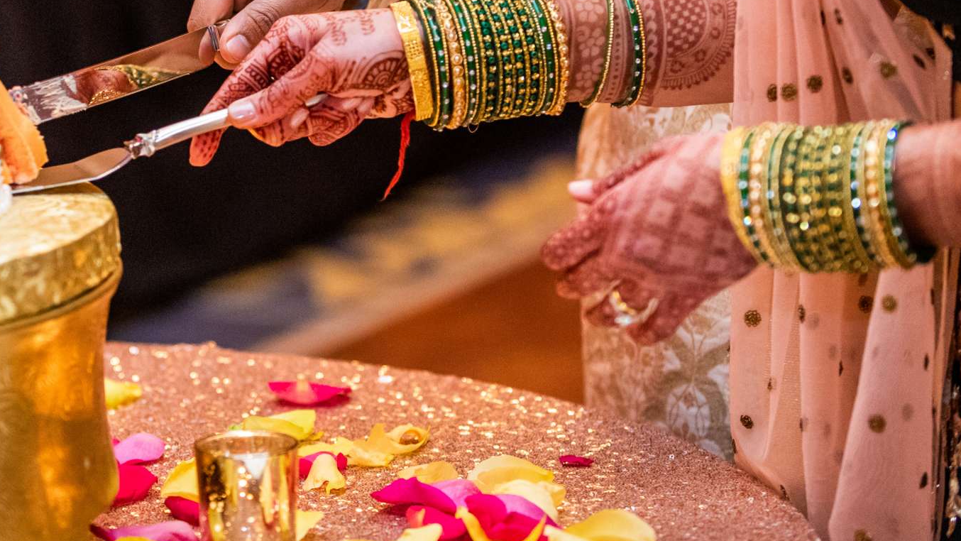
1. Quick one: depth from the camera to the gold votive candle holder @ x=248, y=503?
1.25 meters.
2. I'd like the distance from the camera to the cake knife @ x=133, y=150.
1.42 meters.
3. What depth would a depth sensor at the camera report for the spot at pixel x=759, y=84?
1.34 meters.
